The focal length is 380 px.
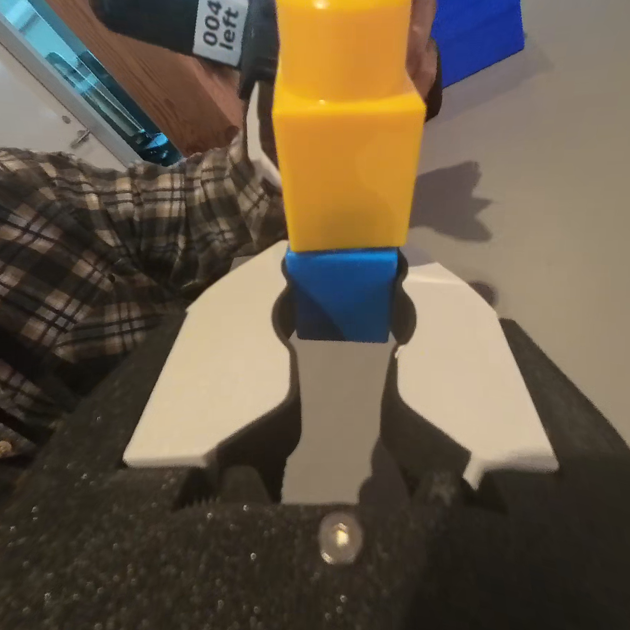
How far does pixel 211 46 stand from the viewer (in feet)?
0.733

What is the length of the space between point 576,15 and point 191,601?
60.4cm

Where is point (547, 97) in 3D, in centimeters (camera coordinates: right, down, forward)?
(22.6, -21.1, 32.9)

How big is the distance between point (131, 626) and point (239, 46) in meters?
0.278

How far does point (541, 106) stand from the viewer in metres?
0.326

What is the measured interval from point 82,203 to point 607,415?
476 millimetres

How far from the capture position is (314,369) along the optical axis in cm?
29.2

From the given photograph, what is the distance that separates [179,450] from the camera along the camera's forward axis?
0.222ft

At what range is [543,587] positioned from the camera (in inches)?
1.85

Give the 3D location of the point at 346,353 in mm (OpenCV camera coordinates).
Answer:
(25, 26, 283)

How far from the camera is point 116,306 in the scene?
39.8 cm

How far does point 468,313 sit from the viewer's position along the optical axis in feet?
0.303

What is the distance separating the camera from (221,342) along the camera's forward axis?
88 millimetres

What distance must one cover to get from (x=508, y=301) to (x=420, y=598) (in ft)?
0.722

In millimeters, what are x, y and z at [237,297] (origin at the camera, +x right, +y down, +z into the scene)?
(-20, -5, 101)

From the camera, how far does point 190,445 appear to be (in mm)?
68
